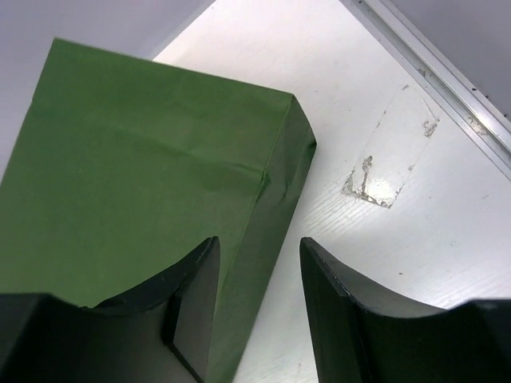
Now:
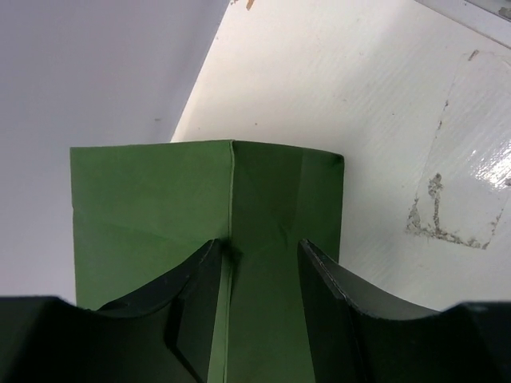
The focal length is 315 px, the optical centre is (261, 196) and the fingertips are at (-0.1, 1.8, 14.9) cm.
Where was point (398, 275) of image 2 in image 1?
[329, 223]
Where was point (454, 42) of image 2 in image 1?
[396, 76]
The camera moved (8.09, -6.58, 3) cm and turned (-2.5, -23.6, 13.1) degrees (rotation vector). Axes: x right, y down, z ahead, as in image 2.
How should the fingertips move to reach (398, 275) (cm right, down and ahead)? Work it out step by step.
Match in image 1: (329, 223)
Lens distortion: small
Corrected for the turn = (329, 223) rotated by (2.5, 23.6, -13.1) degrees = (490, 177)
Shift in y = 177 - 275 = -98 px
Pixels from centre = 177 - 196 = -19 px
Depth = (focal length * move down - pixels from centre * move ahead) / shift = (315 * (-6.58) - (-19) * 3) / (-98) = (-2072.7 - (-57)) / (-98) = -2015.7 / (-98) = 20.6 cm
Right of the camera = (x - centre x) * depth / focal length = (398 - 261) * 20.6 / 315 = 9.0 cm
Down from the camera = (y - centre y) * depth / focal length = (275 - 196) * 20.6 / 315 = 5.2 cm
Offset = (right, down, depth) - fingertips = (9.0, 5.2, 20.6) - (-0.1, 1.8, 14.9) = (9.1, 3.4, 5.7) cm
Between the fingers? no
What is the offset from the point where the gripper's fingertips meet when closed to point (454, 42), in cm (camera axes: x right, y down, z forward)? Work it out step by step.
Match in image 1: (396, 76)
Lens distortion: small
Corrected for the turn = (396, 76) rotated by (2.5, 23.6, -13.1) degrees = (551, -36)
Shift in x = 551 - 454 = 97 px
Pixels from centre = 551 - 261 = 290 px
Depth = (focal length * move right - pixels from centre * move ahead) / shift = (315 * 8.09 - 290 * 3) / 97 = (2548.35 - 870) / 97 = 1678.35 / 97 = 17.3 cm
Right of the camera ~ 10.8 cm
Down from the camera ~ -8.6 cm
Offset = (right, down, depth) - fingertips = (10.8, -8.6, 17.3) - (-0.1, 1.8, 14.9) = (10.9, -10.4, 2.4) cm
Between the fingers? no
